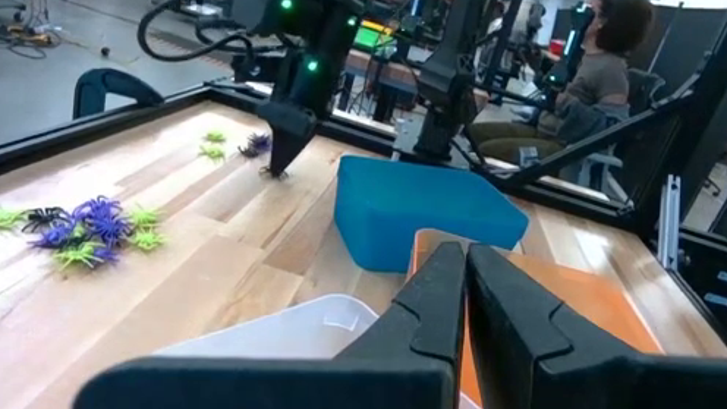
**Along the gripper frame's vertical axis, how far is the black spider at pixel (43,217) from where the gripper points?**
9.6 cm down.

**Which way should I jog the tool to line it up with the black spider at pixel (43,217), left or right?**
Left.

